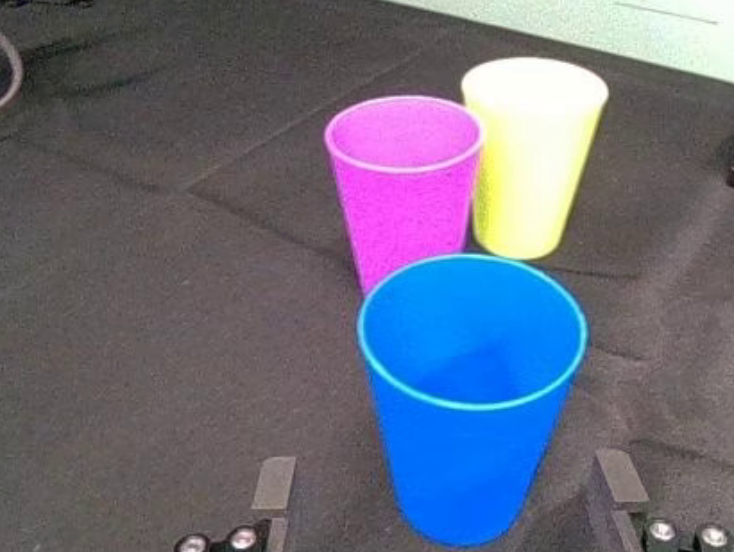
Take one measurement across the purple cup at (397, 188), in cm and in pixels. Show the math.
Real span: about 5.7 cm
Edge pixels: (341, 203), (476, 169)
Span in the image = sqrt((476 - 341)^2 + (203 - 169)^2) = 139 px
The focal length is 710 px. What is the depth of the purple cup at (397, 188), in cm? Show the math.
Distance = focal length * real span / span in the image = 710 * 5.7 / 139 = 29.1 cm
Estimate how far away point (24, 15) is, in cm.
63.3
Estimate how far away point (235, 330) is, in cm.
31.6
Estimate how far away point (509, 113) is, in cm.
29.4
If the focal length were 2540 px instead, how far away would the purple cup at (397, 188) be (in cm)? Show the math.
Distance = focal length * real span / span in the image = 2540 * 5.7 / 139 = 104.2 cm
